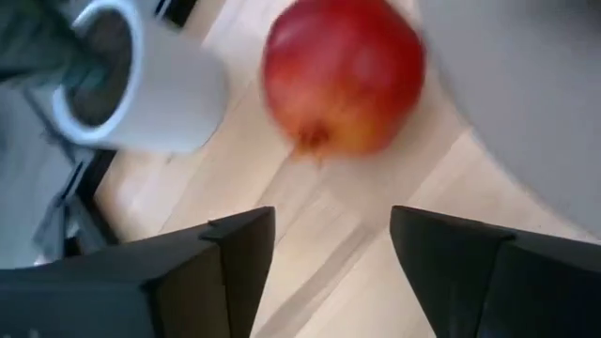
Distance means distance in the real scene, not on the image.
measured distance the spot at <381, 49> to the spot at <130, 82>:
14cm.
the apple camera depth:
13cm.
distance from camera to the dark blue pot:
Dark blue pot not visible.
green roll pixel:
No green roll in view.
white plant pot pixel:
<141, 84>
